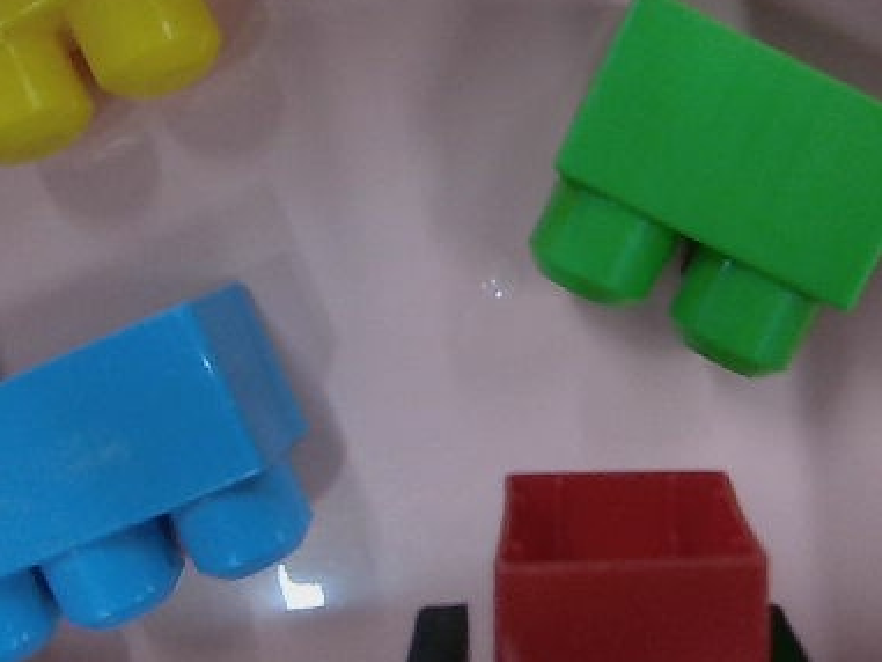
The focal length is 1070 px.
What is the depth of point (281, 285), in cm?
24.4
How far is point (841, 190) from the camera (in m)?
0.20
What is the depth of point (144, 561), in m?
0.23
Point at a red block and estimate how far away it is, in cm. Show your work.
Pixel: (635, 637)
Endpoints: (496, 653), (767, 653)
Apparent size = 767 − 496 = 271 px
Real size ≈ 3.3 cm
Depth = focal length × real size ÷ apparent size = 1070 × 3.3 ÷ 271 = 13.0 cm
